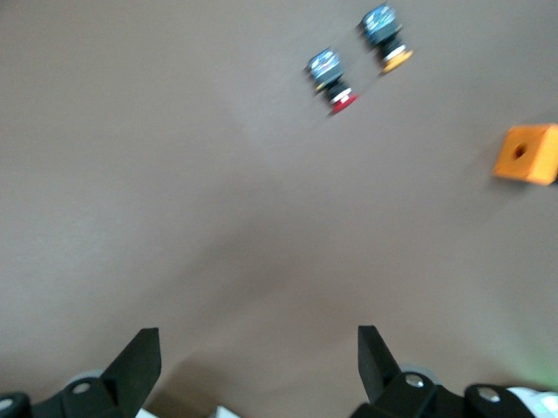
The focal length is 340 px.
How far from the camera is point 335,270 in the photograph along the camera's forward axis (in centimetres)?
54.0

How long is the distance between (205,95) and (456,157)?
1.258ft

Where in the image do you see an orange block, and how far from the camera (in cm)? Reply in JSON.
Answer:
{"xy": [525, 155], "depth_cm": 45.9}

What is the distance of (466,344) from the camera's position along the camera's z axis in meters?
0.58

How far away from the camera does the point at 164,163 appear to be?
1.627 ft

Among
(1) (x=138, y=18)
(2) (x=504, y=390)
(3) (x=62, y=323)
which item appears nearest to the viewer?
(2) (x=504, y=390)

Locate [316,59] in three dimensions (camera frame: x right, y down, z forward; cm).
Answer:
(4.6, -20.1, 44.7)

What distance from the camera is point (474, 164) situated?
0.51 metres

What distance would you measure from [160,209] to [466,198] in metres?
0.47

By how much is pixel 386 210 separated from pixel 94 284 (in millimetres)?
474

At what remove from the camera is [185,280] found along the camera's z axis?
0.54m

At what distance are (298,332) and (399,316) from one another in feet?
0.56

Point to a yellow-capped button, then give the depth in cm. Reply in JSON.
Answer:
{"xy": [389, 37], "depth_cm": 45.2}

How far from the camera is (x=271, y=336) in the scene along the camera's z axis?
0.56m

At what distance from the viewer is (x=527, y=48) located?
18.85 inches

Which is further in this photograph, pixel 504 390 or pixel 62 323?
pixel 62 323

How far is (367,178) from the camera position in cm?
51.1

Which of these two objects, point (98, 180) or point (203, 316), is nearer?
point (98, 180)

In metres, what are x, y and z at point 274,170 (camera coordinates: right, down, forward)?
(-0.010, -0.060, 0.503)
